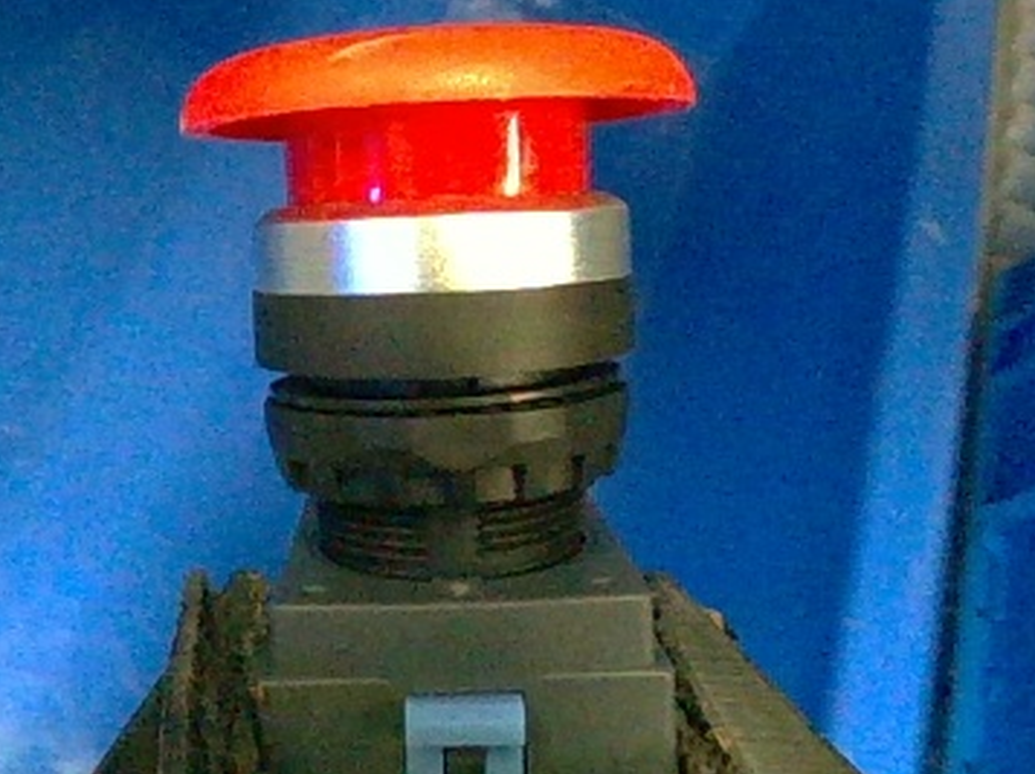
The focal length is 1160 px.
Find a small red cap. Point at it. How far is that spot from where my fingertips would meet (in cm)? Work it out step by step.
Where the fingertips would meet: at (454, 612), depth: about 10.0 cm
Small red cap: at (424, 120), depth: about 8.3 cm
Ahead = object depth - fingertip depth = 8.3 - 10.0 = -1.7 cm
Right of the fingertips: about -0.3 cm
Down from the fingertips: about -3.9 cm
Total distance = sqrt(ahead^2 + right^2 + down^2) = sqrt((-1.7)^2 + (-0.3)^2 + (-3.9)^2) = 4.3 cm
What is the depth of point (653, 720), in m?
0.08
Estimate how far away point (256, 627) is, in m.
0.09
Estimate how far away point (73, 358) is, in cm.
37.1
